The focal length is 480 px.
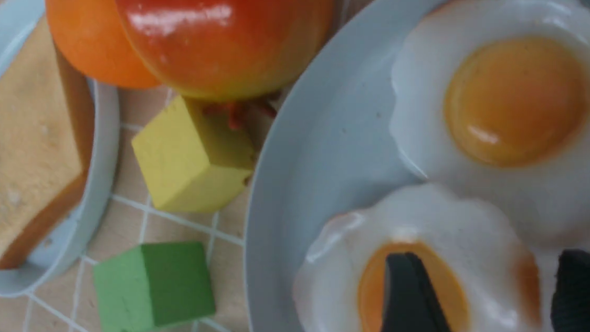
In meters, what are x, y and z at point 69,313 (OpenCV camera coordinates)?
(-0.135, 0.089, 0.287)

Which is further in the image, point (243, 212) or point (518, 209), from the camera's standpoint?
point (243, 212)

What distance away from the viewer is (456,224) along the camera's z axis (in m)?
0.14

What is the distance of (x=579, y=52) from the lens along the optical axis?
0.456 feet

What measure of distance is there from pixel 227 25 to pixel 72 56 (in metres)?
0.11

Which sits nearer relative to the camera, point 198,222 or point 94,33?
point 94,33

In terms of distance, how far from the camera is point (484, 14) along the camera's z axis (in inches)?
6.00

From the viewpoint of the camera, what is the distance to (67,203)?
0.28 m

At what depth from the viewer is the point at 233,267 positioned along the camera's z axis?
218 mm

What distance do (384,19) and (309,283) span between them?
10.2 centimetres

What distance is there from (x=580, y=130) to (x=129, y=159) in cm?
21.8

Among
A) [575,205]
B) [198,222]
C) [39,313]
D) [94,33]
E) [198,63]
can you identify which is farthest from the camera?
[39,313]

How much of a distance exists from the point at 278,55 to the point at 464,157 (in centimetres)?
7.3

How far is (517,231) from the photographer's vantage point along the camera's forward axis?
0.463 ft

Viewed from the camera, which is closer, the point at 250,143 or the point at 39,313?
the point at 250,143

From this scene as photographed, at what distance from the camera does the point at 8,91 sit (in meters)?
0.32

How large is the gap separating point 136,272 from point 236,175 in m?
0.06

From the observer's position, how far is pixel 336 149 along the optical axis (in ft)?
0.61

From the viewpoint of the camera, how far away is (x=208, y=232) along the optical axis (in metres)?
0.23

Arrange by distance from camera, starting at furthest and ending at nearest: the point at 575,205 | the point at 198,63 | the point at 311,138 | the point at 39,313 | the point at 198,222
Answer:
the point at 39,313 → the point at 198,222 → the point at 311,138 → the point at 198,63 → the point at 575,205

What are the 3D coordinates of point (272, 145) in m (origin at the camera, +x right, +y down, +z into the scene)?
(-0.009, -0.008, 0.190)

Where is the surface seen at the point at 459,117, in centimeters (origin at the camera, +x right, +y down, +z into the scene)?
(5.3, -1.6, 15.5)

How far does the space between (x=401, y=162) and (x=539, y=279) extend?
5.8 centimetres
